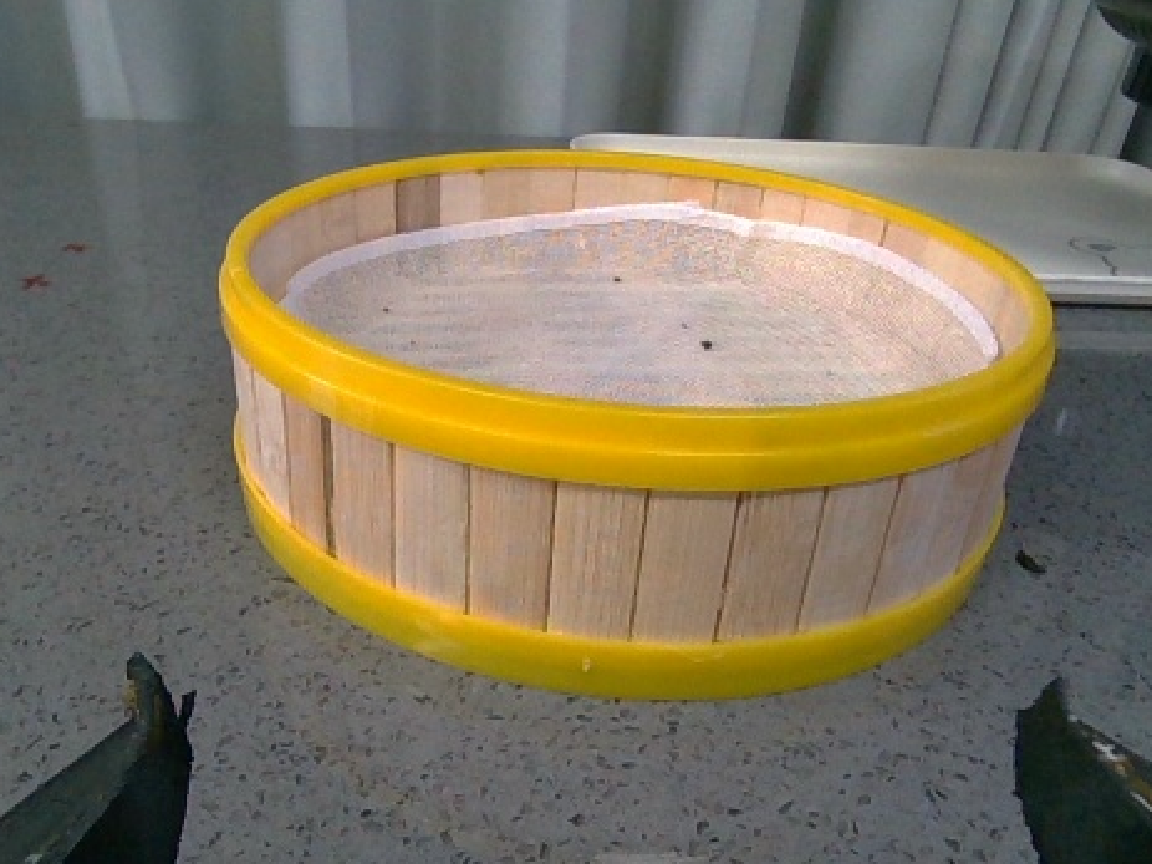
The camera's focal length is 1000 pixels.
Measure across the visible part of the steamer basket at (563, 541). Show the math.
True size: about 17.7 cm
Opposite edges: (240, 396), (1011, 455)
Size in the image = sqrt((1011 - 240)^2 + (455 - 396)^2) = 773 px
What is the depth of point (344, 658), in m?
0.220
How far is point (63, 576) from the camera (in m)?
0.241
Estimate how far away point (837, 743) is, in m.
0.204
